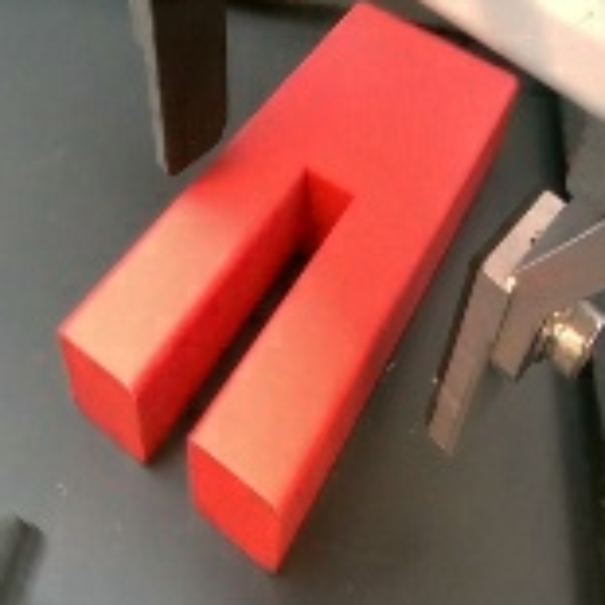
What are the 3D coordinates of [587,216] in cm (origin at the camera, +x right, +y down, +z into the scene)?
(4.6, -1.0, 10.2)

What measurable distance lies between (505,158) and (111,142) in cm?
14.3

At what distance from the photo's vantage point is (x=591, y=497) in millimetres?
160

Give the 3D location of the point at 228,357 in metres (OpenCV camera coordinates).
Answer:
(-0.021, 0.012, 0.173)

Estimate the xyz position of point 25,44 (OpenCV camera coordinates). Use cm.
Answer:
(-11.0, -7.6, 24.3)

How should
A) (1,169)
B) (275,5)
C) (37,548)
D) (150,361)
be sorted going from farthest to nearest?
(275,5), (1,169), (150,361), (37,548)

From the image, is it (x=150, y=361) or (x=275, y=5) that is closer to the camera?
(x=150, y=361)

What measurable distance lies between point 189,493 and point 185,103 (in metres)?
0.078

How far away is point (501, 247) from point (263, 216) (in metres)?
0.073

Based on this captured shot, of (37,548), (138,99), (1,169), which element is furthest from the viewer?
(138,99)

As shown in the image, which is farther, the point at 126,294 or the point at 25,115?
the point at 25,115

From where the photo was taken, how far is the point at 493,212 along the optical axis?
8.52 inches

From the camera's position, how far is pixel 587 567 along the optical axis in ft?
0.490

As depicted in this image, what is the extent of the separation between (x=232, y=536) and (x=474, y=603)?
0.058m

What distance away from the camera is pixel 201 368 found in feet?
0.528

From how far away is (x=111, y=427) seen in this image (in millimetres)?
152

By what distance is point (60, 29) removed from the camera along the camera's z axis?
0.252 metres

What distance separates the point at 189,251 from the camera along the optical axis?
0.158 m

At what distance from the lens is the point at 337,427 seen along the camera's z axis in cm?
14.3

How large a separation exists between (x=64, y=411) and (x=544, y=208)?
12.0 cm

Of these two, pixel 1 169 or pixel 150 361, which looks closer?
pixel 150 361

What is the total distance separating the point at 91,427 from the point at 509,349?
0.104 m

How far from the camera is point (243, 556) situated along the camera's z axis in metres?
0.142
